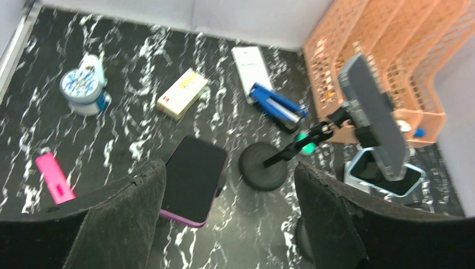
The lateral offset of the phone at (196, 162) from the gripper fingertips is forty-five millimetres left.
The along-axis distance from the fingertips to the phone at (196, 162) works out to ninety-seven millimetres.
